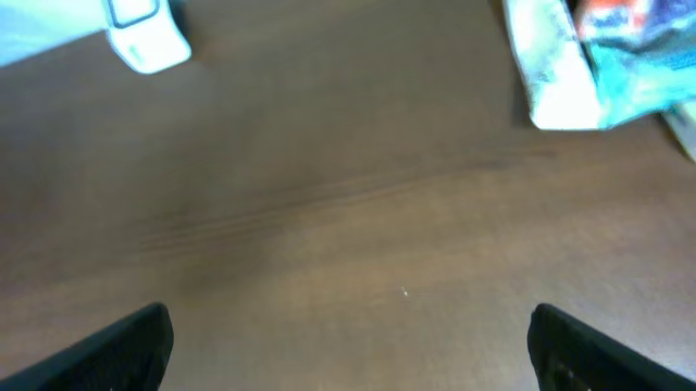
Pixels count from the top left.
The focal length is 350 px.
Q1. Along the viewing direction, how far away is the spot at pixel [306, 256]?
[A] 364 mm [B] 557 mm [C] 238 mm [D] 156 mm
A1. [A] 364 mm

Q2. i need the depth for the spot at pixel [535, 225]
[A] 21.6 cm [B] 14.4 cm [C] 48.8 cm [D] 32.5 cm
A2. [D] 32.5 cm

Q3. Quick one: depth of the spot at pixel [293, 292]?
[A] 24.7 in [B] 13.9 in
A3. [B] 13.9 in

